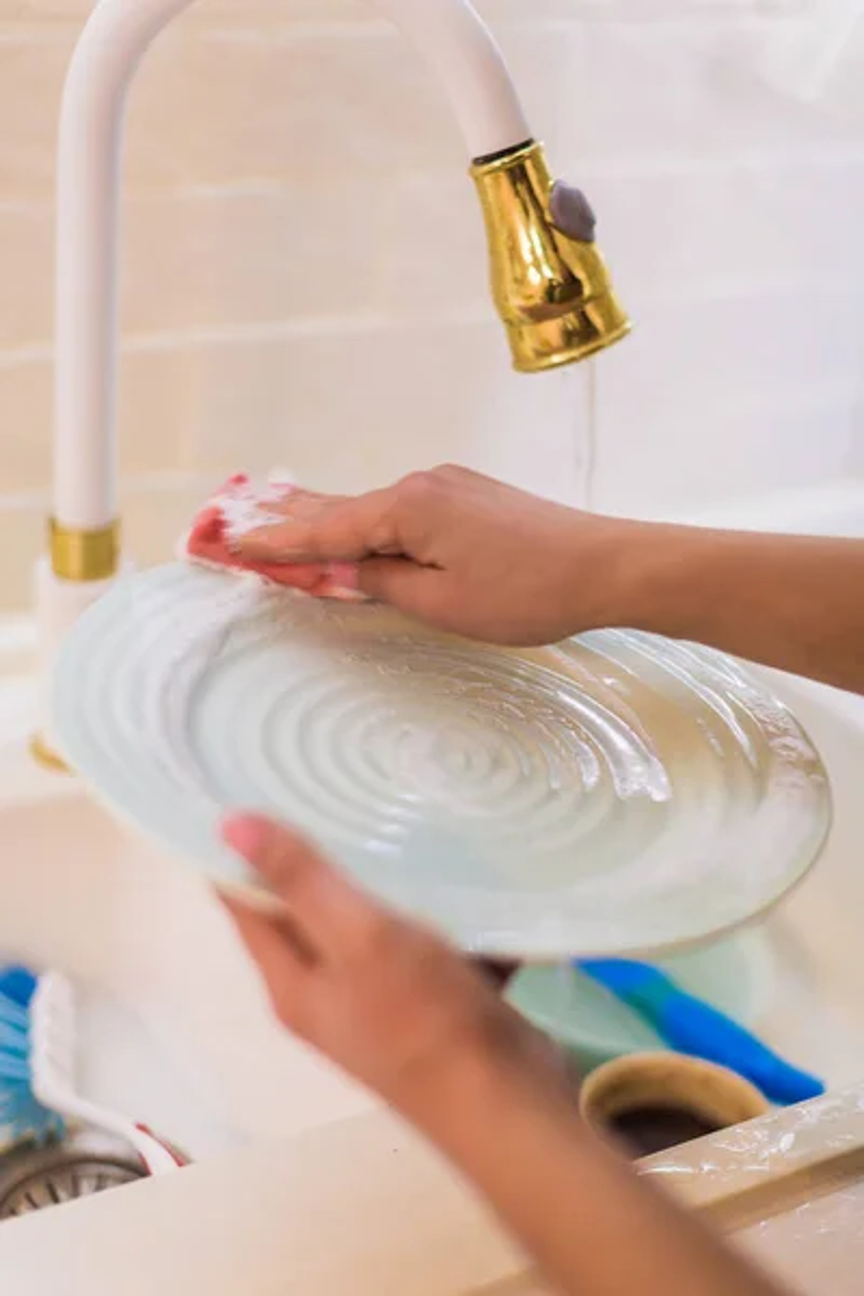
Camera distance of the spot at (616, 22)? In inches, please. Close to 52.4 inches.
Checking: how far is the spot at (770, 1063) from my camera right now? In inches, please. It's about 45.8 inches away.
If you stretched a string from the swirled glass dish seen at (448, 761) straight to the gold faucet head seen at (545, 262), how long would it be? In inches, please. About 8.2 inches, straight-line.
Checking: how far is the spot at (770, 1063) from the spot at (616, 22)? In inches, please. roughly 23.8 inches
